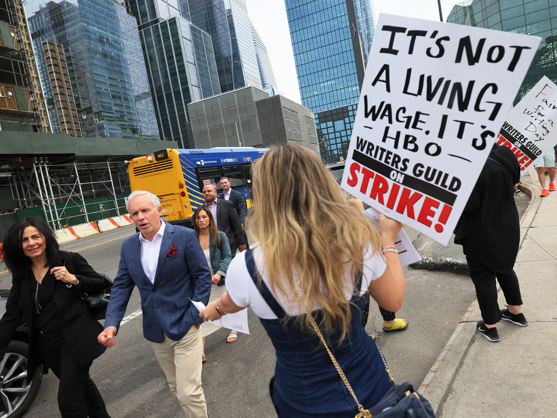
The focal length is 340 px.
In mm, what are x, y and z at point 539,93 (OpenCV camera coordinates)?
(3185, -1404, 4199)

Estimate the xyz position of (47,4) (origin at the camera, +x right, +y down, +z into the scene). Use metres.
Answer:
(-34.46, -30.55, 51.34)

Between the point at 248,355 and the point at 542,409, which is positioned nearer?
the point at 542,409

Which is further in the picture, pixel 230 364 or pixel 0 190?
pixel 0 190

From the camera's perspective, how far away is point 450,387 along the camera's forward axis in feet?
8.16

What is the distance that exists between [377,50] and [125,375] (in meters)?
3.86

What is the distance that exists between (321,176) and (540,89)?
14.5 feet

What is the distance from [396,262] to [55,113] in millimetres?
61797

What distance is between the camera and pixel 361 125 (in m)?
1.77

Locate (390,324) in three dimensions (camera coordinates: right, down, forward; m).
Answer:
(1.22, 1.25, 3.73)

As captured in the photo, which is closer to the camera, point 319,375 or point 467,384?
point 319,375

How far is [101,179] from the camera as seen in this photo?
89.4 feet

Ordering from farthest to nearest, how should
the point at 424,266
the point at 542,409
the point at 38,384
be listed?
the point at 424,266
the point at 38,384
the point at 542,409

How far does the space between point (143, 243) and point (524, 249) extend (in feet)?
17.1

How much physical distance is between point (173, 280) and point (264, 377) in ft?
4.84

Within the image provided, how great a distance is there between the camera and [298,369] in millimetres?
1236

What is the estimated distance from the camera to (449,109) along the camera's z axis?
1495 millimetres

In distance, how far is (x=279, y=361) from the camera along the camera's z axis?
133 centimetres

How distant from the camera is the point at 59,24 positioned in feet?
166

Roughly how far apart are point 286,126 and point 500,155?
52.2 metres

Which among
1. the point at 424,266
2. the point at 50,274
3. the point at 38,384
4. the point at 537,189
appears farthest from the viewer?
the point at 537,189

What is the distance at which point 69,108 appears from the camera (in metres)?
52.1

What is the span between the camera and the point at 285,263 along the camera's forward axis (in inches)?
45.6
